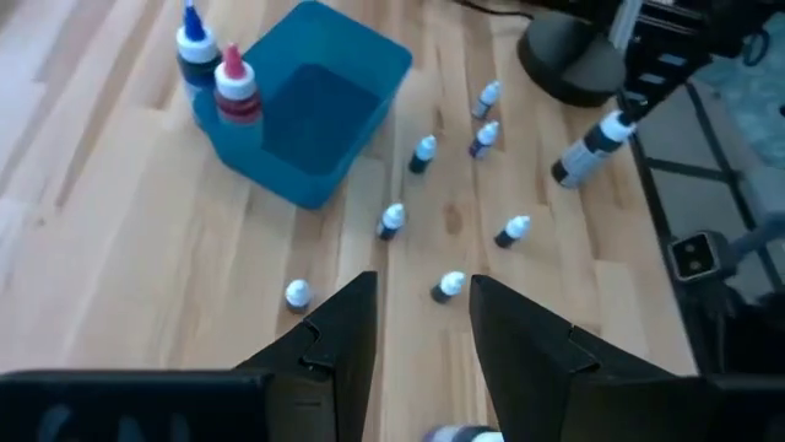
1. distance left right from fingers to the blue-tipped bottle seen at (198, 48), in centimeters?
15.9 centimeters to the left
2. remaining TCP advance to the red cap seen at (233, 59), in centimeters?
20.3 centimeters
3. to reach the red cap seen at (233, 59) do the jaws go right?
no
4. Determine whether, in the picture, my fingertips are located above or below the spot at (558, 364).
above
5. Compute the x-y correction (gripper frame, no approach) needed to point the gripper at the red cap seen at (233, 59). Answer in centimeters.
12.4 centimeters to the left, 6.9 centimeters up
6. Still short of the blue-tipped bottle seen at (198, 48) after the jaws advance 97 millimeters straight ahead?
yes
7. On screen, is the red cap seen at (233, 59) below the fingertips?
no
